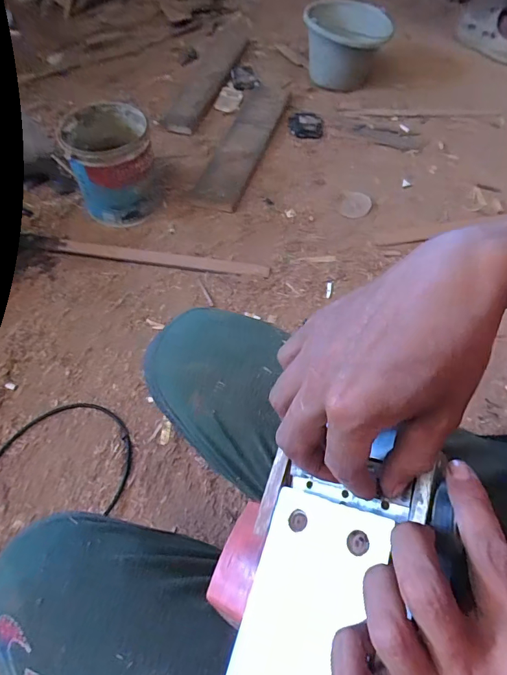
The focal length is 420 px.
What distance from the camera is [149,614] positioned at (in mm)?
282

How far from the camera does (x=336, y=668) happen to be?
0.183 meters

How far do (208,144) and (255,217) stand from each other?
0.324m

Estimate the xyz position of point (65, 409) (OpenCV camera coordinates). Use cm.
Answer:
(-33.6, 12.8, 75.1)

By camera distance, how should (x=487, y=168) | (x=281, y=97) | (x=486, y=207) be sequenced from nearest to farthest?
1. (x=486, y=207)
2. (x=487, y=168)
3. (x=281, y=97)

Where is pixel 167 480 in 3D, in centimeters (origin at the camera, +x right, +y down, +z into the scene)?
(-13.8, 23.1, 67.6)

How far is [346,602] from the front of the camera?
0.730 feet

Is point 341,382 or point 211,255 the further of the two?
point 211,255

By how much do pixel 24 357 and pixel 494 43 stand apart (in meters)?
1.868

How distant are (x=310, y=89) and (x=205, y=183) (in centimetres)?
61.7

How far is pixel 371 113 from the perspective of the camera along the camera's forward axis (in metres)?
1.299

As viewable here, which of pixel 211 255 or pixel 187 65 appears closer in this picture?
pixel 211 255

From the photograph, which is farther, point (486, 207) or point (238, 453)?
point (486, 207)

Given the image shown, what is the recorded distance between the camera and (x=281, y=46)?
1.582 metres

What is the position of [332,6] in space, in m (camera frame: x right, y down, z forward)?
(0.264, -1.100, 1.396)

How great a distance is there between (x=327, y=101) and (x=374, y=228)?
60.5 centimetres

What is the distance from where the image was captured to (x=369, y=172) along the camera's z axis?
3.756ft

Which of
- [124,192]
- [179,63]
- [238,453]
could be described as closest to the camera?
[238,453]

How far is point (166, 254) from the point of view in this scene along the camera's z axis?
94.0cm

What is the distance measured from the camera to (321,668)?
8.50 inches

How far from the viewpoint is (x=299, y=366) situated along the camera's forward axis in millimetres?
231

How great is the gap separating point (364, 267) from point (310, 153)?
0.444m

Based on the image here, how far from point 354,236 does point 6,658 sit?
92.1cm
